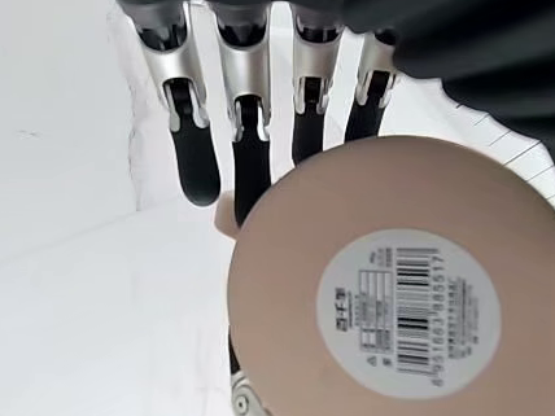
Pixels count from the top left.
Tell me the distance from the viewpoint to the surface at 301,121. [m] Just the number. Answer: 0.193
Quick one: depth of the surface at 256,82 (m)? Just the number. Answer: 0.144
Is it the surface at 292,292 or the surface at 184,154 that's closer to the camera? Answer: surface at 292,292
Tell me the distance between the camera and the surface at 283,250. [m] Just the number. Answer: 0.128
Find the depth of the surface at 331,373. [m] Just the number. Answer: 0.118
The surface at 267,306 and the surface at 301,121: distance (m)? Just the number. Answer: 0.099
How far does the surface at 267,306 lie from the point of view of this shot (m)? Just the number. Answer: 0.127
